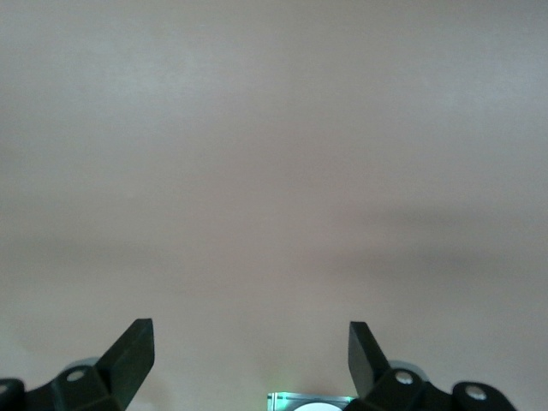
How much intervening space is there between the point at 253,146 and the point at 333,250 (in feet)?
0.75

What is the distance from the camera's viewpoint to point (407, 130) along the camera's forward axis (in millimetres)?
537

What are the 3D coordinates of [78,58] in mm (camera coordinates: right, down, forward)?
(-321, -241, 532)

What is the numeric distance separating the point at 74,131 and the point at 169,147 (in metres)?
0.17

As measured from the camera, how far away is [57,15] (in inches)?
20.39

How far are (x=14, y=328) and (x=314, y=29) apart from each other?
0.80 metres

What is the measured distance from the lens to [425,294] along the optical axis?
0.60 meters

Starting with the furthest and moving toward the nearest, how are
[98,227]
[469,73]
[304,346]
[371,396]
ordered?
[304,346]
[98,227]
[469,73]
[371,396]

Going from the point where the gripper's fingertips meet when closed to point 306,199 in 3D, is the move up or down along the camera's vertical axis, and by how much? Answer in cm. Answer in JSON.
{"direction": "up", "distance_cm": 7.3}

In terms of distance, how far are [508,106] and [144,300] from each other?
71.7 centimetres

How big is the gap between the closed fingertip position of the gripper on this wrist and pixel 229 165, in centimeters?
42.6

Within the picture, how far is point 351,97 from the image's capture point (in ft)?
1.74

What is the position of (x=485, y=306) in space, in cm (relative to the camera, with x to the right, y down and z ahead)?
(38.5, 18.3, 60.5)

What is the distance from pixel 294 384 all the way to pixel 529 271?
488 millimetres

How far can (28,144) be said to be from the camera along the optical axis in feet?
1.87

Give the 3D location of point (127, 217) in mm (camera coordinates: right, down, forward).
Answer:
(-268, 18, 595)

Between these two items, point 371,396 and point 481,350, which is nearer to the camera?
point 371,396

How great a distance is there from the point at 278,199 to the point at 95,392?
482mm

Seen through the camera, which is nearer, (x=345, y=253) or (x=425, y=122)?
(x=425, y=122)

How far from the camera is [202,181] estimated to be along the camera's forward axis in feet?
1.88

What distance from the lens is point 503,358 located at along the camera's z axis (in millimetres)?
629

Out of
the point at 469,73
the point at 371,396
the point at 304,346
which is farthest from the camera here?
the point at 304,346

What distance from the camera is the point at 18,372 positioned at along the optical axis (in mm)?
687

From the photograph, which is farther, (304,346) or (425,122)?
(304,346)

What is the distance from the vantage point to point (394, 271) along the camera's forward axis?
59.6 cm

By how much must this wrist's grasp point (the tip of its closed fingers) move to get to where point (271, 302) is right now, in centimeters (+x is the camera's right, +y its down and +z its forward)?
(0.1, 12.0, 45.9)

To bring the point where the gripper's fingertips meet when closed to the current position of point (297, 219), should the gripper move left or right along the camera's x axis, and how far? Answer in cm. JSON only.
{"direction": "right", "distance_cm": 4.8}
